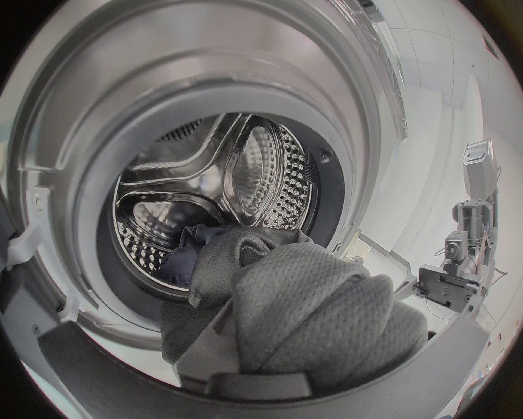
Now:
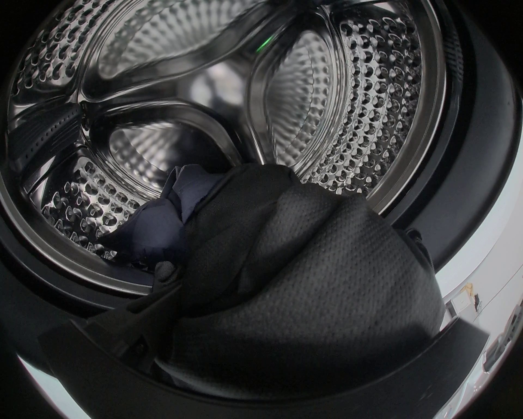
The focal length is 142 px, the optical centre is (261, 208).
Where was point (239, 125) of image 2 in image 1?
[219, 200]
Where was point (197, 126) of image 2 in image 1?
[193, 202]
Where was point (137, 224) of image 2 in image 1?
[172, 262]
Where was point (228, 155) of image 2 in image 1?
[214, 215]
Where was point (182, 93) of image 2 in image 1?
[185, 185]
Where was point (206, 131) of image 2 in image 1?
[200, 205]
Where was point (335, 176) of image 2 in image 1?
[282, 218]
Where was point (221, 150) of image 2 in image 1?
[208, 212]
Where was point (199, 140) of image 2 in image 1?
[196, 210]
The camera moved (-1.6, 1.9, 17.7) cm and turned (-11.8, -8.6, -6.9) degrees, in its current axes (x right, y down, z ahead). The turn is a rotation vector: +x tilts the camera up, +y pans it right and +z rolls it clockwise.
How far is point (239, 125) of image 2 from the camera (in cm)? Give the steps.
Same point in image 1: (219, 200)
Lens distortion: too large to triangulate
Depth ≈ 20.5 cm
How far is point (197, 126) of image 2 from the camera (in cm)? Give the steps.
Same point in image 1: (193, 202)
Lens distortion: too large to triangulate
Depth ≈ 18.9 cm
